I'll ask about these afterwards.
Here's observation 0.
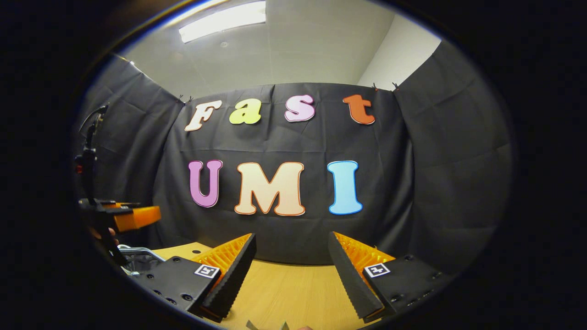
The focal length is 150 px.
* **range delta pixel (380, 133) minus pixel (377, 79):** -21 inches
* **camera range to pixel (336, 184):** 28 inches
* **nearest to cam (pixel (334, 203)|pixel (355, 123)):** Pixel (334, 203)
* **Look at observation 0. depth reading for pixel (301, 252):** 25 inches
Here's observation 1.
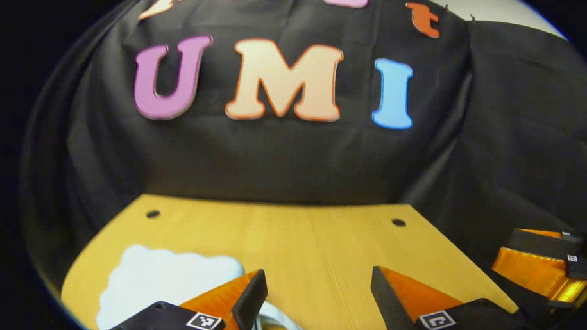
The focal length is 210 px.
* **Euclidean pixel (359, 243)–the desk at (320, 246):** 4 inches
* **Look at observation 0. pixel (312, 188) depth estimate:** 28 inches
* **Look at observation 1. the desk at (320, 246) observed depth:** 19 inches
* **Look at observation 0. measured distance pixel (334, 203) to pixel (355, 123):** 22 inches
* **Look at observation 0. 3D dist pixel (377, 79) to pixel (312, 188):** 71 inches
